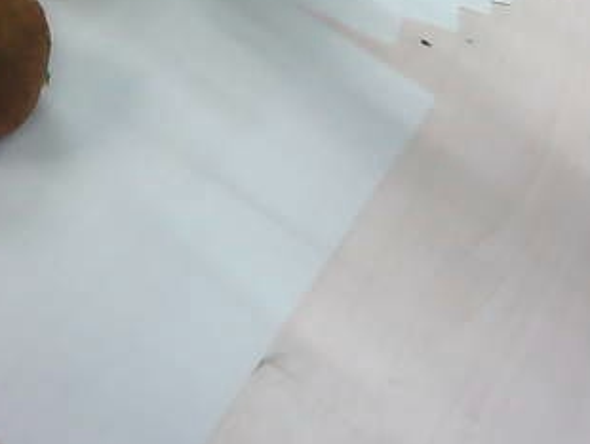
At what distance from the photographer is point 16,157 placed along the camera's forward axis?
29.1 centimetres

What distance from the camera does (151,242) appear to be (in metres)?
0.289

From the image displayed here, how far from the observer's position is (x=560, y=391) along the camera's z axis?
306mm

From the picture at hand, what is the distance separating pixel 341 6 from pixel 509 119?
0.088m

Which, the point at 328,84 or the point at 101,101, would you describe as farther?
the point at 328,84

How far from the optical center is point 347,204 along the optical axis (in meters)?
0.320

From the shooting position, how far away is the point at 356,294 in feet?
0.991

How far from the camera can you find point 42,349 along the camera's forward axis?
0.262 metres

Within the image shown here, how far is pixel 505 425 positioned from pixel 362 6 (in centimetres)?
18.9

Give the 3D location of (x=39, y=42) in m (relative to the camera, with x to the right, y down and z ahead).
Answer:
(-0.081, -0.057, 0.274)

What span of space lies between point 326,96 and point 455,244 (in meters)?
0.079

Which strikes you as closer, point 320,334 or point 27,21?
point 27,21

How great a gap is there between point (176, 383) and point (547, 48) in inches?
9.55

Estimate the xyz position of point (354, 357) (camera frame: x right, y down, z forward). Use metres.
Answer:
(0.020, 0.044, 0.289)

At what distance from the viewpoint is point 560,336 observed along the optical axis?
1.043ft

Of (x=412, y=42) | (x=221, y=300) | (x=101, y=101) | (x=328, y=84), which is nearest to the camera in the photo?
(x=221, y=300)

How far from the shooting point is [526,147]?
0.363 metres

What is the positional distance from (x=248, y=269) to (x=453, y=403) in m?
0.081

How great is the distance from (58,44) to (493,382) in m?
0.198

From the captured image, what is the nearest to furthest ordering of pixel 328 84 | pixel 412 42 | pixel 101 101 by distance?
1. pixel 101 101
2. pixel 328 84
3. pixel 412 42

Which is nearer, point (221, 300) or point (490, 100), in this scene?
point (221, 300)

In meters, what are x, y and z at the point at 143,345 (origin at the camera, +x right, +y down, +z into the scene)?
(-0.046, 0.037, 0.271)

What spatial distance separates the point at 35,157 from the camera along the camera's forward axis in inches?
11.52
